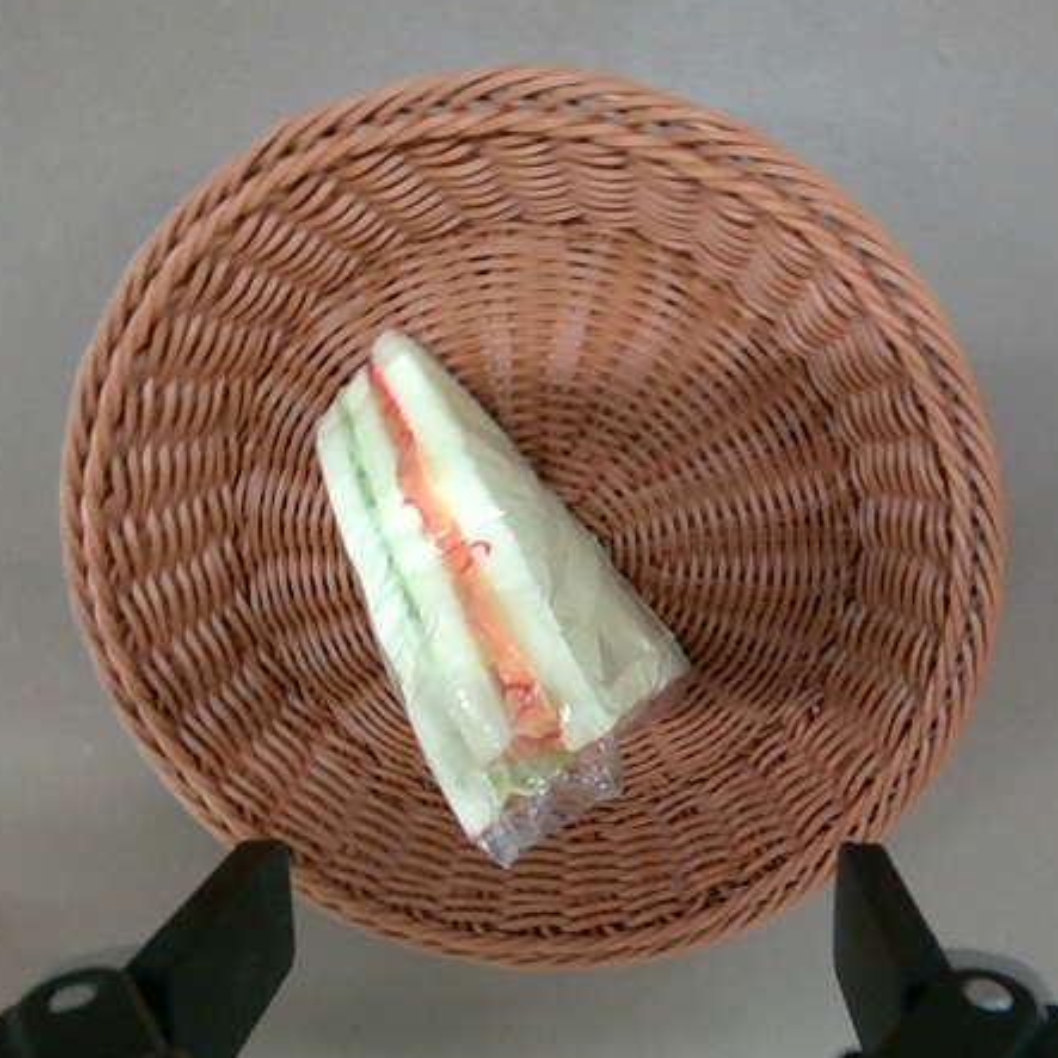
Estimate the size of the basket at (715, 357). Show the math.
Actual span: about 28.5 cm
Edge pixels: (127, 274), (938, 761)
Apparent span = sqrt((938 - 127)^2 + (761 - 274)^2) = 946 px
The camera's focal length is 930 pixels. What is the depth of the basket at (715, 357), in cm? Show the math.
Distance = focal length * actual span / apparent span = 930 * 28.5 / 946 = 28.0 cm
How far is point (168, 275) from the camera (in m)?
0.258
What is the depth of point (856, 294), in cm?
25.8
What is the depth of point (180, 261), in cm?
25.6
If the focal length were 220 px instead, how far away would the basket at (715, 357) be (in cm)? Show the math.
Distance = focal length * actual span / apparent span = 220 * 28.5 / 946 = 6.6 cm
